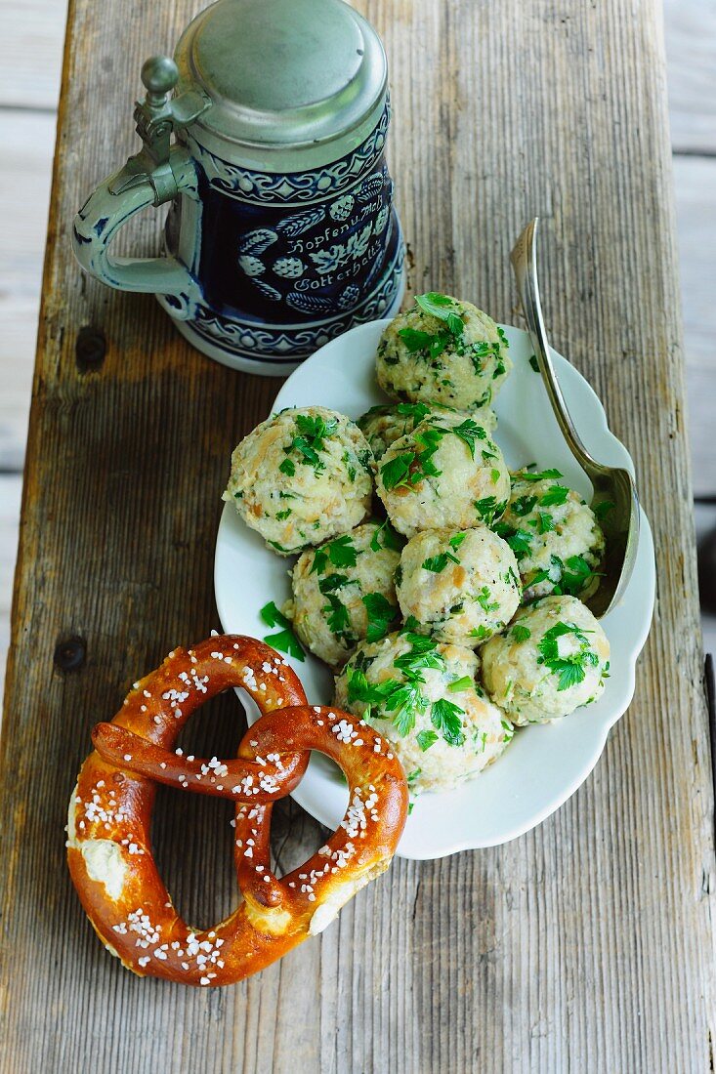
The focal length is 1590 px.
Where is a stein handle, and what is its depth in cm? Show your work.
Location: (146, 192)
Edges: (128, 289), (167, 57)
Apparent size = sqrt((167 - 128)^2 + (289 - 57)^2) = 235 px
Real size ≈ 10.5 cm
Distance = focal length * real size / apparent size = 1590 * 10.5 / 235 = 71.0 cm
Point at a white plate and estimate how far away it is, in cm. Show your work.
Location: (532, 745)
Edges: (386, 320), (498, 840)
Apparent size = sqrt((498 - 386)^2 + (840 - 320)^2) = 532 px
Real size ≈ 24.9 cm
Distance = focal length * real size / apparent size = 1590 * 24.9 / 532 = 74.4 cm
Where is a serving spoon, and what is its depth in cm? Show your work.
Location: (597, 472)
Edges: (520, 236), (622, 594)
Apparent size = sqrt((622 - 520)^2 + (594 - 236)^2) = 372 px
Real size ≈ 17.8 cm
Distance = focal length * real size / apparent size = 1590 * 17.8 / 372 = 76.1 cm
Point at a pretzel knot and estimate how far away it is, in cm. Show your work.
Location: (254, 793)
Edges: (103, 941), (328, 709)
Apparent size = sqrt((328 - 103)^2 + (941 - 709)^2) = 323 px
Real size ≈ 14.5 cm
Distance = focal length * real size / apparent size = 1590 * 14.5 / 323 = 71.4 cm
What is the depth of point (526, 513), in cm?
74.2
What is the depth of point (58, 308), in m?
0.862
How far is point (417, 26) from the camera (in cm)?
89.8
